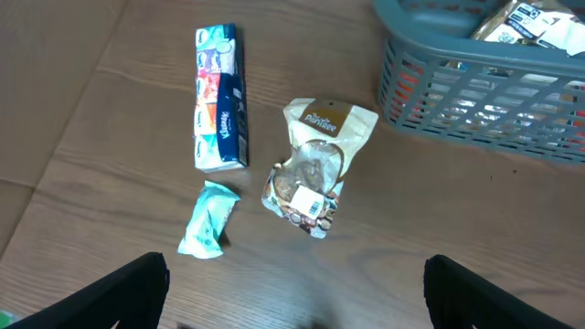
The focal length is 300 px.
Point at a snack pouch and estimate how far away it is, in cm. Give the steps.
Location: (330, 124)
Endpoints: (285, 218), (336, 102)
Size in pixels = sqrt((336 - 285)**2 + (218 - 102)**2) = 127 px
Physical size ~ 20.4 cm
Distance = focal length * physical size / size in pixels = 300 * 20.4 / 127 = 48.2 cm
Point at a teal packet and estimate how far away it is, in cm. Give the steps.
Location: (218, 199)
Endpoints: (198, 257), (222, 185)
Size in pixels = sqrt((222 - 198)**2 + (257 - 185)**2) = 76 px
Physical size ~ 11.7 cm
Distance = focal length * physical size / size in pixels = 300 * 11.7 / 76 = 46.2 cm
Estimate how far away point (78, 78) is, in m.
0.591
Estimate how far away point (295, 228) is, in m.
0.482
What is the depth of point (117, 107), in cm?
57.6
